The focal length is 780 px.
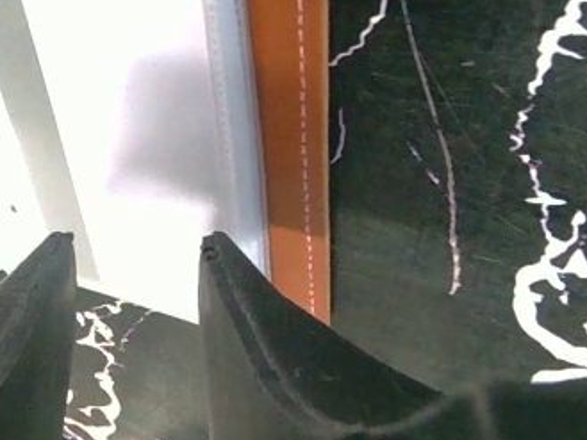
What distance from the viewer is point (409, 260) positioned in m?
0.161

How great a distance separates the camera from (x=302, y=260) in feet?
0.532

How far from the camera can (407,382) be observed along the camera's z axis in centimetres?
8.2

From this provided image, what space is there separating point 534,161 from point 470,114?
1.3 centimetres

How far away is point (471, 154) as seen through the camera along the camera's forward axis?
13.8 cm

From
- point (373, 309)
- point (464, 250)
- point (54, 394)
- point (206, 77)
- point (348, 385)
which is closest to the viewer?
point (348, 385)

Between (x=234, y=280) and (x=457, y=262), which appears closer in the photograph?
(x=234, y=280)

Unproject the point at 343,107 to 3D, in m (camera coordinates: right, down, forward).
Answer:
(0.008, -0.020, 0.139)

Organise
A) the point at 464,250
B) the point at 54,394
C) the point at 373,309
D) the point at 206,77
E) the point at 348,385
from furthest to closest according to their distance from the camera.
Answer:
the point at 373,309
the point at 464,250
the point at 206,77
the point at 54,394
the point at 348,385

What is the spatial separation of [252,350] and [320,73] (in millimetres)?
55

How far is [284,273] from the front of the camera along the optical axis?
166mm

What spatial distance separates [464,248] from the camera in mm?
155

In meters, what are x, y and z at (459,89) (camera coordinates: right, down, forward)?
(0.026, -0.021, 0.129)

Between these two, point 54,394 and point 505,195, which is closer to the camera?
point 54,394

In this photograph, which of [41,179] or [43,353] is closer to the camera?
[43,353]

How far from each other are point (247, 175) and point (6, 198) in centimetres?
6.5

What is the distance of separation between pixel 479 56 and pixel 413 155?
2.4cm

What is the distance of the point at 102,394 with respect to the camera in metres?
0.250

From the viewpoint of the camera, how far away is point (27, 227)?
175mm

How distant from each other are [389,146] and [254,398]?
0.077 meters

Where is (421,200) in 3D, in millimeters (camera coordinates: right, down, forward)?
(23, -4, 149)

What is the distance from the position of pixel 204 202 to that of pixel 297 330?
59 millimetres

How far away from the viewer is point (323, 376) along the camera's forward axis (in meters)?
0.082
